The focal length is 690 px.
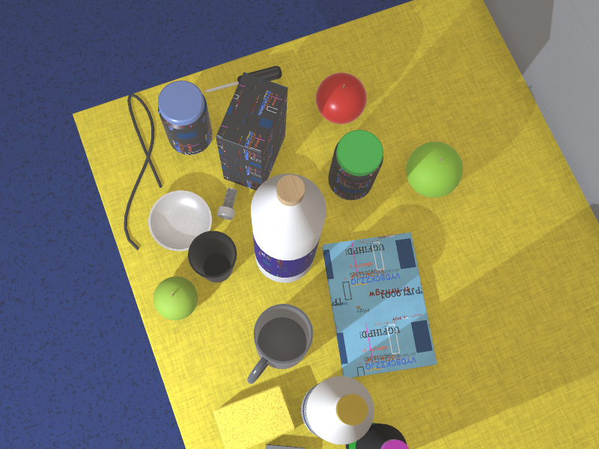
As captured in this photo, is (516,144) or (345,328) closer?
(345,328)

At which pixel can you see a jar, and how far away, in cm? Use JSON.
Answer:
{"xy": [355, 165], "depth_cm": 93.8}

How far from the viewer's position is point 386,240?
102.5cm

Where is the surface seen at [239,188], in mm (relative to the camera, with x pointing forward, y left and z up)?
(1051, 90, 55)

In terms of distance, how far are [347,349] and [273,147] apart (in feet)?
1.002

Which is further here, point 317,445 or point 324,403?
point 317,445

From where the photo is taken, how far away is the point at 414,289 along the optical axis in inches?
39.66

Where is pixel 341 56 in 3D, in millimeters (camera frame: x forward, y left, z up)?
(1116, -67, 271)

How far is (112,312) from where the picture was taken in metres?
1.604

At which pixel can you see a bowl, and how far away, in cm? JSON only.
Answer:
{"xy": [179, 219], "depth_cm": 103.0}

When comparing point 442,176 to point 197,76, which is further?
point 197,76

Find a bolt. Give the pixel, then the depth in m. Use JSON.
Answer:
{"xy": [227, 205], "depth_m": 1.023}

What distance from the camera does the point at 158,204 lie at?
1020mm

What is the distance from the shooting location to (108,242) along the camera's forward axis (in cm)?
164.7

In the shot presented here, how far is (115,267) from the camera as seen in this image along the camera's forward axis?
1632 mm

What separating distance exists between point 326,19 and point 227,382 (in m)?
1.157

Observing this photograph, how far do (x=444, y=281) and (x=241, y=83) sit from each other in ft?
1.357

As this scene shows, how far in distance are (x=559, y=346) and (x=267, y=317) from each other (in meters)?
0.429

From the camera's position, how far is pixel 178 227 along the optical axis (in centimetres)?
102.7

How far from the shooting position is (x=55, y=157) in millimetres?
1697
